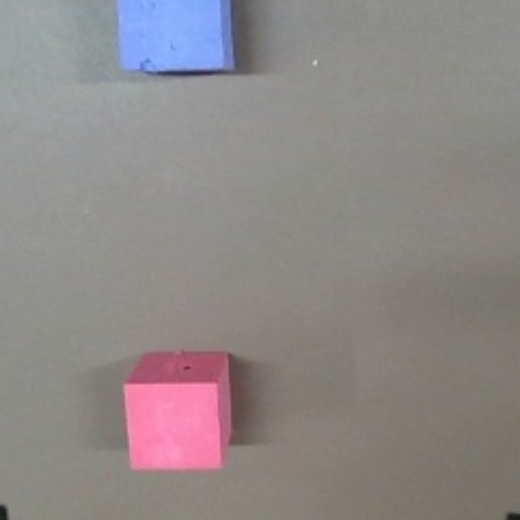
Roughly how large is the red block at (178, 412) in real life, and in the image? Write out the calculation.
Physical size ~ 7.8 cm
Endpoints: (178, 352), (178, 469)
Size in the image = 469 - 352 = 117 px
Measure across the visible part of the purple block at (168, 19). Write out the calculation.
Physical size ~ 6.4 cm
Endpoints: (119, 23), (229, 16)
Size in the image = sqrt((229 - 119)**2 + (23 - 16)**2) = 110 px
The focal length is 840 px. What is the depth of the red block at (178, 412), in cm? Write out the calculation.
Distance = focal length * physical size / size in the image = 840 * 7.8 / 117 = 56.0 cm
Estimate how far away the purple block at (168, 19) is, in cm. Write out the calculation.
Distance = focal length * physical size / size in the image = 840 * 6.4 / 110 = 48.9 cm
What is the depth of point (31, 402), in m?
0.592
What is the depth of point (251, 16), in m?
0.540
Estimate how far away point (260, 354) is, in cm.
58.3
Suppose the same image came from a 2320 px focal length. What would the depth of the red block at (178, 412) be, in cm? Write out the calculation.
Distance = focal length * physical size / size in the image = 2320 * 7.8 / 117 = 154.7 cm
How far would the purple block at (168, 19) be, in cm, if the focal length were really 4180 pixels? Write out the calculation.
Distance = focal length * physical size / size in the image = 4180 * 6.4 / 110 = 243.2 cm
